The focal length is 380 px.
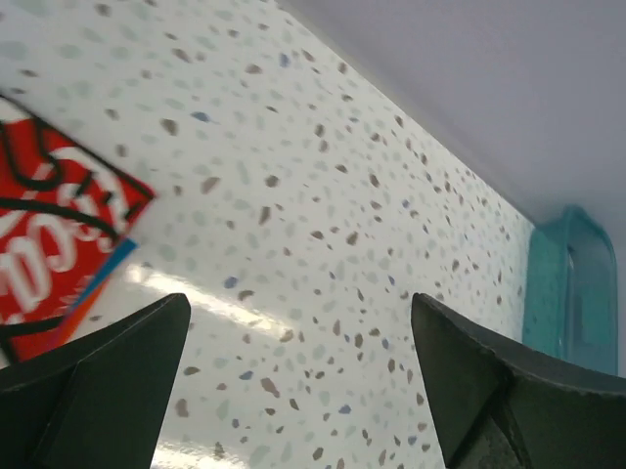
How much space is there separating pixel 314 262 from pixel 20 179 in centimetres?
31.8

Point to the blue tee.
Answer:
[98,279]

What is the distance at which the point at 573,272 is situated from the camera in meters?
0.899

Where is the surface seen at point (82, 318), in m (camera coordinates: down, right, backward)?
(0.071, -0.209, -0.333)

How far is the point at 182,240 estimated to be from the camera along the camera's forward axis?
400 millimetres

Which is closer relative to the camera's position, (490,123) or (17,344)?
(17,344)

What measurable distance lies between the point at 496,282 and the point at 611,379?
70.8 cm

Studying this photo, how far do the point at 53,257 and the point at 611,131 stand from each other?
0.725 meters

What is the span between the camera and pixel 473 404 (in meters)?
0.090

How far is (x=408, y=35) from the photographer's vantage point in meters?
0.526

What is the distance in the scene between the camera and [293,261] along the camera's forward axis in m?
0.473

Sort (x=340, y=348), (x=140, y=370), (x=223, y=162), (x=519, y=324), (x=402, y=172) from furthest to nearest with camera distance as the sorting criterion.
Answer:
(x=519, y=324)
(x=402, y=172)
(x=340, y=348)
(x=223, y=162)
(x=140, y=370)

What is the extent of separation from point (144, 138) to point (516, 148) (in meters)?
0.598

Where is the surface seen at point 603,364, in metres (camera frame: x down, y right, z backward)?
(0.266, 0.593, -0.787)

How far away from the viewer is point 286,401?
0.440m

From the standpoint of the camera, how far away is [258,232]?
45.2cm

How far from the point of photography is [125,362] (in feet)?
0.322

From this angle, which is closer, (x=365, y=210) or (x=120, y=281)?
(x=120, y=281)
